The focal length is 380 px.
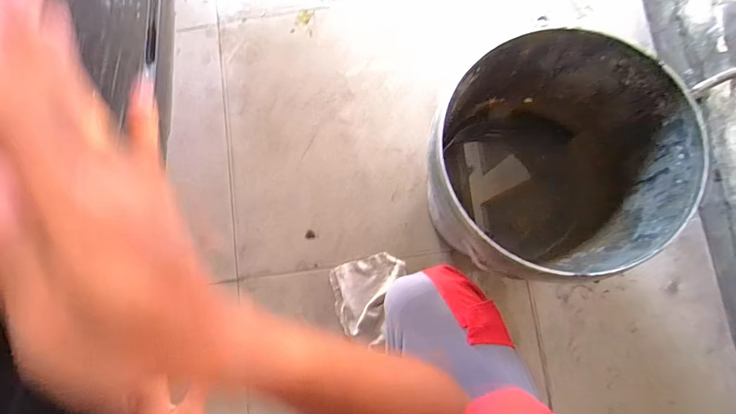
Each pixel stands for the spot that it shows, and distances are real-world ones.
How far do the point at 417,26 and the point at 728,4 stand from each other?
0.612m

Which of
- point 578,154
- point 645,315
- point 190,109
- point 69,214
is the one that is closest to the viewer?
point 69,214

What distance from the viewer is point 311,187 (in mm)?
837

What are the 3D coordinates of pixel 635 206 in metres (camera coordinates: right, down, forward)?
(0.375, -0.001, 0.527)

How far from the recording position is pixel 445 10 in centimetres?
89.0

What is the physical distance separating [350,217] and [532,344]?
0.452 meters

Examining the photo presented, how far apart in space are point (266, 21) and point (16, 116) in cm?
87.6

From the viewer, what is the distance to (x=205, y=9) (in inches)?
36.20

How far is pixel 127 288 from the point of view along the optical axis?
0.139m

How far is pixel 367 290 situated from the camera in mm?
780

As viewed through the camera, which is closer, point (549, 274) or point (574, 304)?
point (549, 274)

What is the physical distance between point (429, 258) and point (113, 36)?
2.225 ft

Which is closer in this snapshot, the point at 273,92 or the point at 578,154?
the point at 578,154

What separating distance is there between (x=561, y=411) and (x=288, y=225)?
71.9cm

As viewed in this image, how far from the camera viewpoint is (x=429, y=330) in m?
0.478

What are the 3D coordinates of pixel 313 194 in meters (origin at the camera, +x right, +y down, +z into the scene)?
(-0.121, -0.028, 0.835)

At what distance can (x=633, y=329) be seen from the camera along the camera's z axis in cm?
75.8

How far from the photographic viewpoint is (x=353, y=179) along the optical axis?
0.837m

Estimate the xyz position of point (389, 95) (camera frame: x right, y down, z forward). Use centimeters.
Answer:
(4.7, -25.0, 84.4)

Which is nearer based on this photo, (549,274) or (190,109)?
(549,274)

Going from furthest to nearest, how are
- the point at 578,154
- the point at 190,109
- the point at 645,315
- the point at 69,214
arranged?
the point at 190,109
the point at 645,315
the point at 578,154
the point at 69,214

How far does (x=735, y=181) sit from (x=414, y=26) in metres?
0.764

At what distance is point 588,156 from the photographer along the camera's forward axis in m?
0.647
